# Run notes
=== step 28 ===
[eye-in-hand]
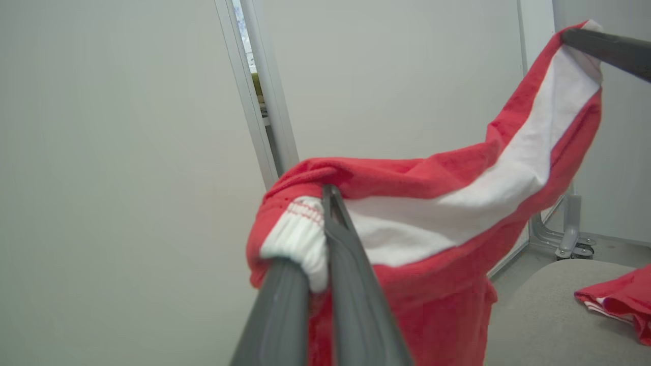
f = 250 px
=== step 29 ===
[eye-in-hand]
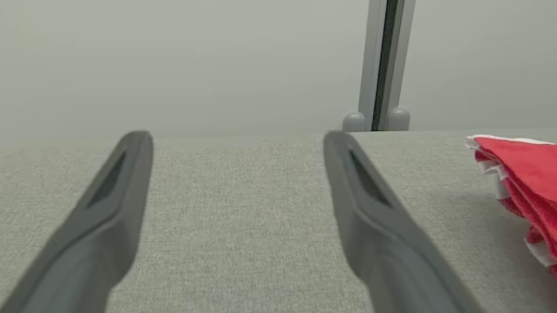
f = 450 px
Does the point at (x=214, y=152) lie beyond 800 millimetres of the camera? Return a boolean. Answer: False
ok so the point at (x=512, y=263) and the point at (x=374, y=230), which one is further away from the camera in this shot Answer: The point at (x=512, y=263).
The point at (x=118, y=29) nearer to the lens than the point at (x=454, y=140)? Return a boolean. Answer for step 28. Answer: True
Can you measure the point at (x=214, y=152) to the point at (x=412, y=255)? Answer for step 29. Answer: 373 millimetres.
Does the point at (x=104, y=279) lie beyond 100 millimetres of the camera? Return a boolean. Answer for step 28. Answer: True
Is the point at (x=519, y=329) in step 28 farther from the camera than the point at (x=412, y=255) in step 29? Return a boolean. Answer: True
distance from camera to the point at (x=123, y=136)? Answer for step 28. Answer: 360 millimetres.
